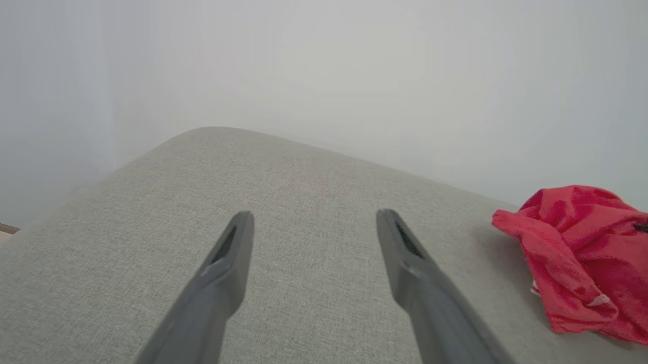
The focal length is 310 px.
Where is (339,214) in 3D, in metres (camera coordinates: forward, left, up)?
(0.351, -0.017, -0.037)

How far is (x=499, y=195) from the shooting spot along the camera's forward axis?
672 millimetres

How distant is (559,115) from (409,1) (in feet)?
1.167

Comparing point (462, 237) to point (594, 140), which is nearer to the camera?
point (462, 237)

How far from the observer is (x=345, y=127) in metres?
0.647

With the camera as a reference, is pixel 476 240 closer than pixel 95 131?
Yes

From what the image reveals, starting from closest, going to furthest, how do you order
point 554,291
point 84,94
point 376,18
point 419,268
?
1. point 419,268
2. point 554,291
3. point 376,18
4. point 84,94

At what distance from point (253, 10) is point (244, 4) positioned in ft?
0.062

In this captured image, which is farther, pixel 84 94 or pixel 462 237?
pixel 84 94

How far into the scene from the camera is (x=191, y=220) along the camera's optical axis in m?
0.301

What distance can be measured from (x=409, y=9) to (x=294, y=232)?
449 mm

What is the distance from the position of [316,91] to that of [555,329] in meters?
0.519

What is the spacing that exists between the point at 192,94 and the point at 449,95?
1.762 ft

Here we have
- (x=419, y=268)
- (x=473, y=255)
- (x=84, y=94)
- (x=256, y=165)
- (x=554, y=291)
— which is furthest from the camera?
(x=84, y=94)

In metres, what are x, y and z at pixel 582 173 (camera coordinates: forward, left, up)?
(0.630, -0.530, 0.017)

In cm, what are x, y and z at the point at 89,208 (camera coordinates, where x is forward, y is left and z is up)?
(29.3, 23.0, -2.7)

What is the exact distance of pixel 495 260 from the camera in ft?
1.087

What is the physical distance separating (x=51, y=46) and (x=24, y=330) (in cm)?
61.6

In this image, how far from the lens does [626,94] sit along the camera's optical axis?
0.548 metres

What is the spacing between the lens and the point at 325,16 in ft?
1.810

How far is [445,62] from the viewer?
0.561m

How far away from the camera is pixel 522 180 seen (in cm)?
65.1

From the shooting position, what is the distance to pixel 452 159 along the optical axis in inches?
25.58
